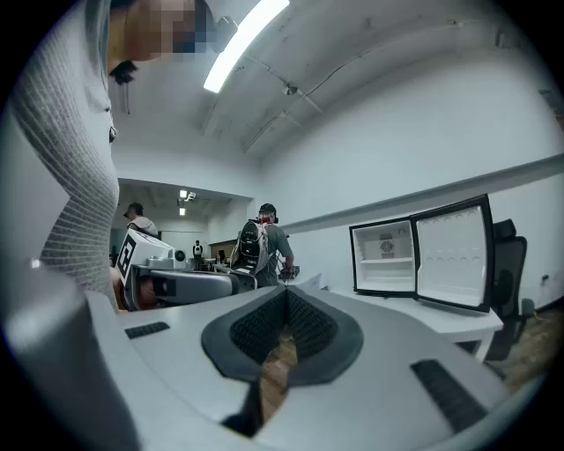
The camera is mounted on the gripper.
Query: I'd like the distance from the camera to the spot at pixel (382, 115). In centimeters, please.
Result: approx. 105.6 cm
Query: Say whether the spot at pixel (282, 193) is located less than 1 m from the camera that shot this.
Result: no
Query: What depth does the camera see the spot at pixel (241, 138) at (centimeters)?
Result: approx. 240.2 cm
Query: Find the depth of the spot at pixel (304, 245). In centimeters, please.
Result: approx. 194.2 cm
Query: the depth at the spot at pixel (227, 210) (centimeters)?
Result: approx. 408.4 cm
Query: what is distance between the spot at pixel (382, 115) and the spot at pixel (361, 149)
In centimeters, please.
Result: approx. 49.0 cm
